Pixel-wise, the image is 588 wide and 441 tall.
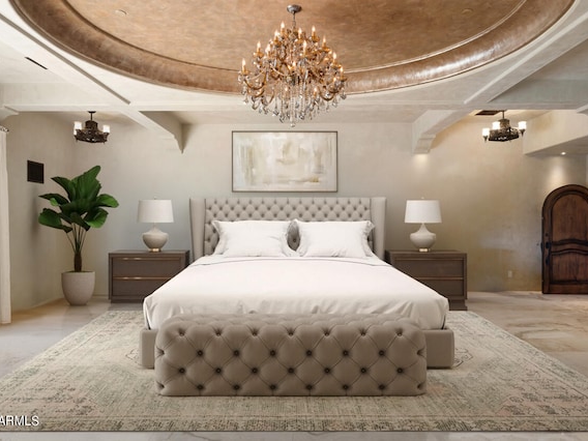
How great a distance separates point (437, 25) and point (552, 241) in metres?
4.66

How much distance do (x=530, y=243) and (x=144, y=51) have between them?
5.76 m

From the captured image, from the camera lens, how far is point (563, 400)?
2.83 meters

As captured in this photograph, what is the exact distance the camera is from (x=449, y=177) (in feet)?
22.2

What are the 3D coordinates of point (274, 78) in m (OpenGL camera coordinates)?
(-0.13, 0.98, -3.33)

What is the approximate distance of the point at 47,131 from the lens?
20.1 feet

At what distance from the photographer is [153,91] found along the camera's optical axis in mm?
4491

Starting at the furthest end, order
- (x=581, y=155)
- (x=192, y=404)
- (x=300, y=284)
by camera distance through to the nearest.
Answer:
(x=581, y=155) → (x=300, y=284) → (x=192, y=404)

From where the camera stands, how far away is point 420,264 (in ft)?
19.1

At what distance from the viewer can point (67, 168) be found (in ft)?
21.7

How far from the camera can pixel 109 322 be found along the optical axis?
4942 millimetres

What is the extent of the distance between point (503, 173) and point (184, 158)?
14.8 ft

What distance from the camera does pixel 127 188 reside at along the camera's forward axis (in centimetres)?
668

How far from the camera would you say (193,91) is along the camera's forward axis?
4561 mm

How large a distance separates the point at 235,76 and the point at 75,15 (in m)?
1.68

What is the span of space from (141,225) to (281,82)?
4.02 metres

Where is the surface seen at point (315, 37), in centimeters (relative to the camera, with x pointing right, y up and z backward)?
(14, 119, -315)

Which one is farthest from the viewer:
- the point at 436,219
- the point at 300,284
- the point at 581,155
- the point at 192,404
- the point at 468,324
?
the point at 581,155

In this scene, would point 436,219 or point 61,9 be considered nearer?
point 61,9

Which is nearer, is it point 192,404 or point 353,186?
point 192,404

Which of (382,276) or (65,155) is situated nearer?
(382,276)

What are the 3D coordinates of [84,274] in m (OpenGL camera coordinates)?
(-2.56, -0.66, -5.91)

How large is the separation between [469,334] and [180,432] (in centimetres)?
297
